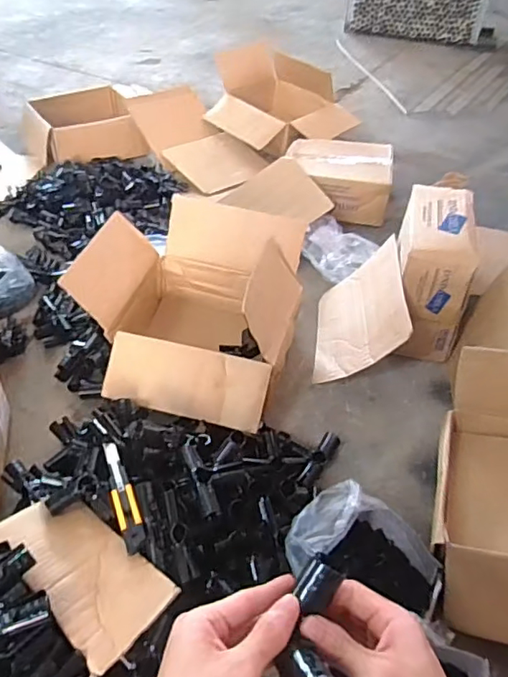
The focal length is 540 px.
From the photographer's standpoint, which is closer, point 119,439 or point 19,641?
point 19,641

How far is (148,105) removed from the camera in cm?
198.2

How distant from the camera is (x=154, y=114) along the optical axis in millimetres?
1969

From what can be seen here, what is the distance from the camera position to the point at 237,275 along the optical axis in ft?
4.15

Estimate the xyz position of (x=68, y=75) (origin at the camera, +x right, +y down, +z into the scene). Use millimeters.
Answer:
(-865, -1226, 2527)

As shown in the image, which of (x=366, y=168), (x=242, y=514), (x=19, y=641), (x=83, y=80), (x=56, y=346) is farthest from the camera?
(x=83, y=80)

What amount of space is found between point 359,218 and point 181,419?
93.9cm

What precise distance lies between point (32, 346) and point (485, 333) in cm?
101.6

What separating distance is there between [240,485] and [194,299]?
1.847ft

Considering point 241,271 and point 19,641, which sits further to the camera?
point 241,271

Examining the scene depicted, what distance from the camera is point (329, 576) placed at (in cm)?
39.9

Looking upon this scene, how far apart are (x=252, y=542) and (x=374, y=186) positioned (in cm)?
115.8

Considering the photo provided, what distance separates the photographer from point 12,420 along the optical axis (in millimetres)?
1082

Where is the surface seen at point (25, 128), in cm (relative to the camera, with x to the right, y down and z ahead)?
(-81.7, -75.0, 193.6)

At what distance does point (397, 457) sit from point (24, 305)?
3.076 ft

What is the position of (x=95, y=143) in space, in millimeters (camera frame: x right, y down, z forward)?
(-552, -676, 1881)

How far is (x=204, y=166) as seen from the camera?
75.33 inches

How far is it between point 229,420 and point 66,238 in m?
0.82

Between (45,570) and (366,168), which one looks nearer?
(45,570)

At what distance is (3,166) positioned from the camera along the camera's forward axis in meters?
1.84

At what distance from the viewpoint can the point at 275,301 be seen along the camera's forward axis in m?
1.11

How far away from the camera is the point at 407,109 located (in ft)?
8.28

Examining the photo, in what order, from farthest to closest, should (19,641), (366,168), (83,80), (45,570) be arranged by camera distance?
(83,80), (366,168), (45,570), (19,641)
